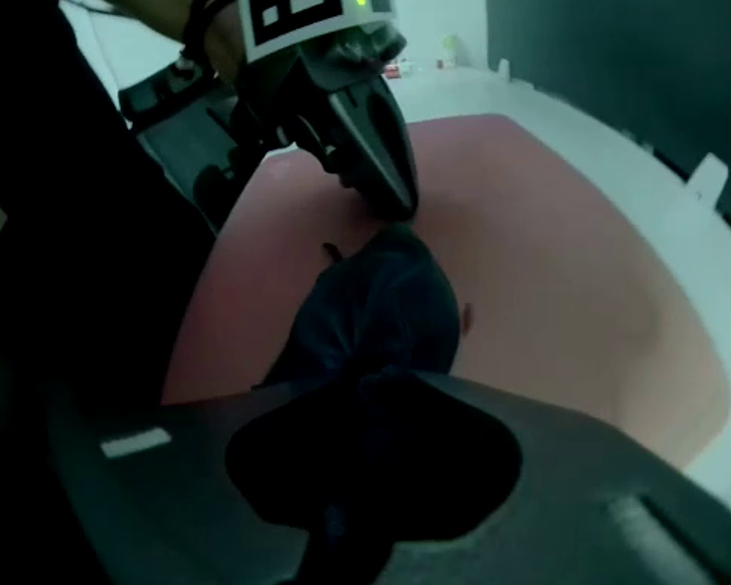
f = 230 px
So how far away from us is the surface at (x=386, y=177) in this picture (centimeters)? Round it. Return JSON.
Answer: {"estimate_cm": 14}
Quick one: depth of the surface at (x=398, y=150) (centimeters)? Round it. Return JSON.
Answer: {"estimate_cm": 15}
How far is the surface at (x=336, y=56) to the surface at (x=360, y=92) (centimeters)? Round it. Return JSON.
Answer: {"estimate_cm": 3}
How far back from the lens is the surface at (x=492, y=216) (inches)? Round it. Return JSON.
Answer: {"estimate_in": 6}
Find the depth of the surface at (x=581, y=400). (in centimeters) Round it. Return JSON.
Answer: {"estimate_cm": 8}
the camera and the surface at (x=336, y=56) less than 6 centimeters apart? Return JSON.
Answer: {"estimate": false}
